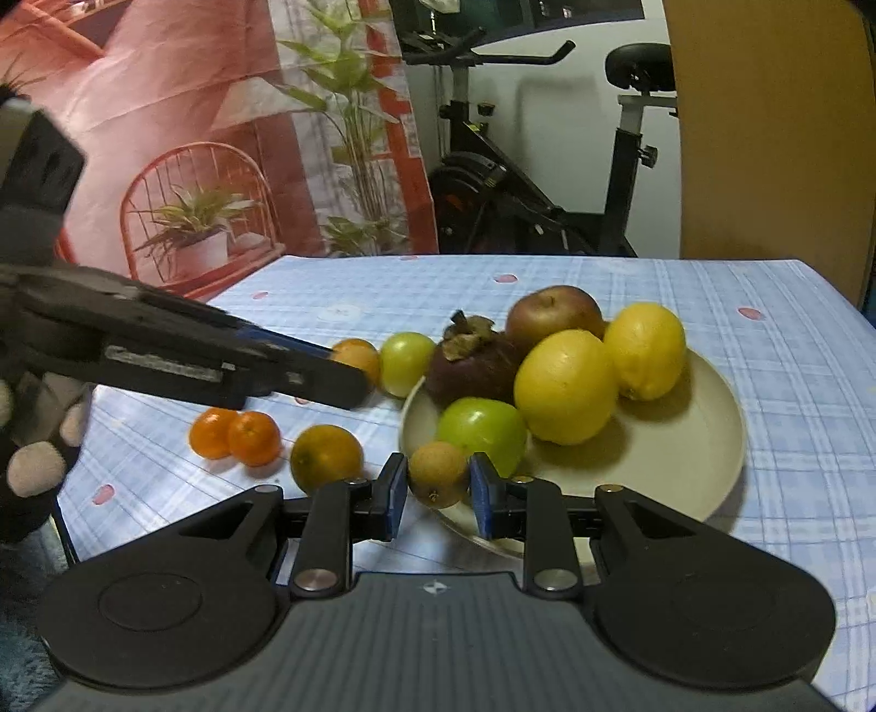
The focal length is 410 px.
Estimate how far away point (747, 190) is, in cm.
40.0
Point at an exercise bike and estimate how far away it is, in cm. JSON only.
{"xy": [488, 204], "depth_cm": 117.7}
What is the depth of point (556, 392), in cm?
19.3
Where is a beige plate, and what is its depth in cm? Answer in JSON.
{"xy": [676, 448], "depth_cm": 19.6}
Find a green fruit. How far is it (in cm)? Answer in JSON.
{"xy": [472, 424], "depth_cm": 19.0}
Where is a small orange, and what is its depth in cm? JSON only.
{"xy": [253, 434], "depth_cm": 24.4}
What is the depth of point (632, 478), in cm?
19.2
